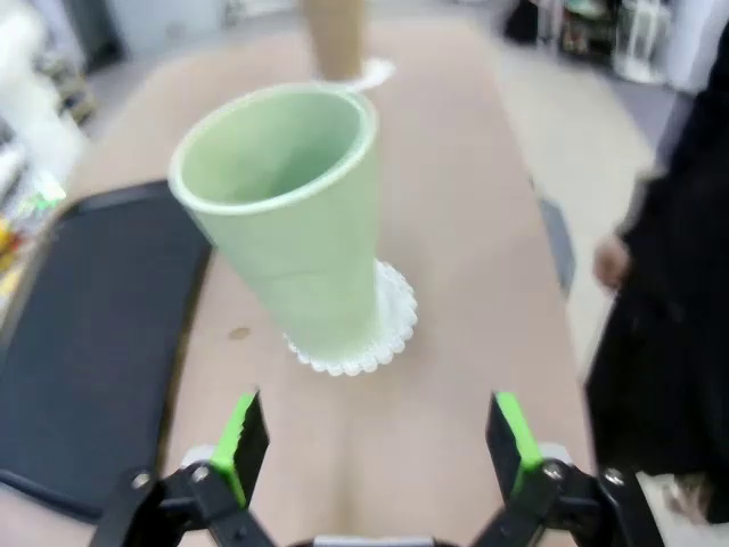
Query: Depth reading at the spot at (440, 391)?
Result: 25.7 cm
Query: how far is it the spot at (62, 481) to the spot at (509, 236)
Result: 41.5 cm
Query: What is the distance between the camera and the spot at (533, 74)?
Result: 204.1 cm
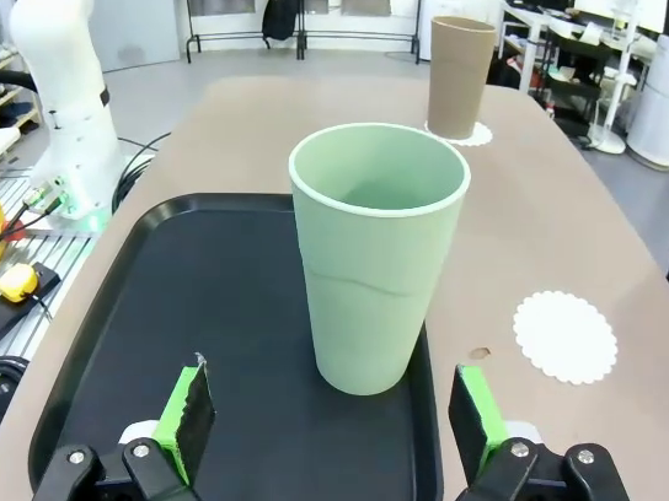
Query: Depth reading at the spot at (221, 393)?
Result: 28.7 cm
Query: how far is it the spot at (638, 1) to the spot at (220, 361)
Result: 304.5 cm
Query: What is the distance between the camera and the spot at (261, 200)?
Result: 44.5 cm
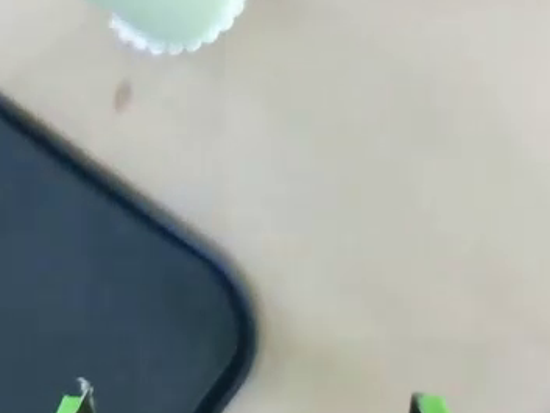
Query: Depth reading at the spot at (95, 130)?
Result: 34.5 cm
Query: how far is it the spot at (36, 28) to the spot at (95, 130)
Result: 8.9 cm
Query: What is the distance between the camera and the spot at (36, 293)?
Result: 34.5 cm
